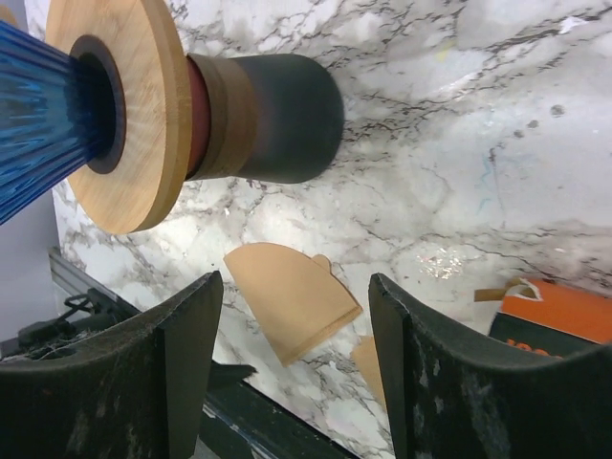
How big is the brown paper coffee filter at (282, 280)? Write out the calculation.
Physical span ≈ 10.1 cm
Endpoints: (257, 243), (324, 340)
Span in pixels = sqrt((324 - 257)^2 + (340 - 243)^2) = 118 px
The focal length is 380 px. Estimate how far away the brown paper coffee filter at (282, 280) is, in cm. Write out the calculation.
Depth = focal length * physical span / span in pixels = 380 * 10.1 / 118 = 32.5 cm
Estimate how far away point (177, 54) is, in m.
0.14
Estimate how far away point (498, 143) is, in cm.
19.8
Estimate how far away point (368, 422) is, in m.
0.29
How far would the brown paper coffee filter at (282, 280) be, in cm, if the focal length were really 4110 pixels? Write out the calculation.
Depth = focal length * physical span / span in pixels = 4110 * 10.1 / 118 = 351.8 cm
